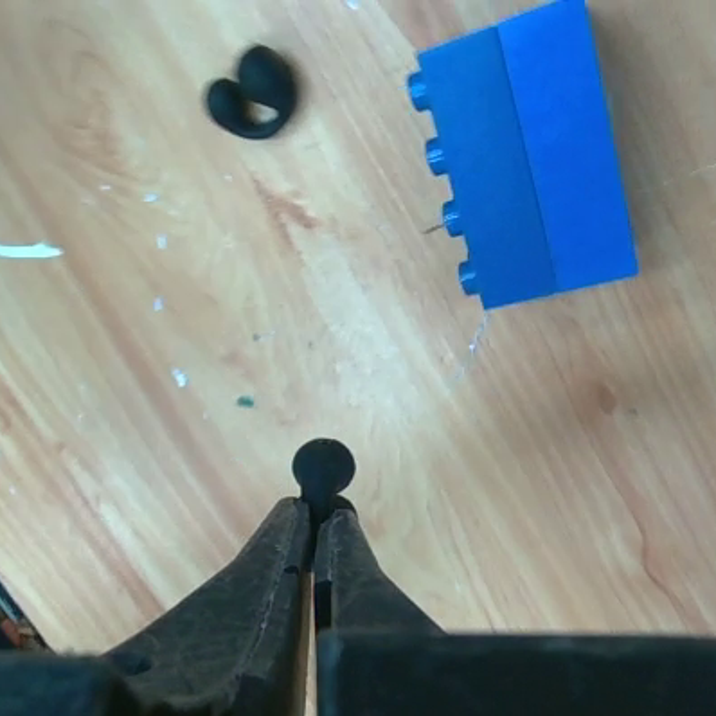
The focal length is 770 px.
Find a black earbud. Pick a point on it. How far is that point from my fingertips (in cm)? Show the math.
Where the fingertips would meet: pixel (315, 521), depth ≈ 14.9 cm
Black earbud: pixel (267, 80), depth ≈ 20.9 cm
Ahead = object depth − fingertip depth = 20.9 − 14.9 = 6.0 cm
Right of the fingertips ≈ -1.6 cm
Down from the fingertips ≈ -11.2 cm
Distance = √(ahead² + right² + down²) = √(6.0² + (-1.6)² + (-11.2)²) = 12.8 cm
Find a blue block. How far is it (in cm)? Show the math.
Pixel: (504, 81)
Edges: (447, 173), (610, 135)
Span in pixels = √((610 − 447)² + (173 − 135)²) = 167 px
True span ≈ 3.8 cm
Depth = focal length × true span ÷ span in pixels = 770 × 3.8 ÷ 167 = 17.5 cm
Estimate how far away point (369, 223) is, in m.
0.23
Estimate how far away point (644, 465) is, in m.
0.24
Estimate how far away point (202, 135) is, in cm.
23.3
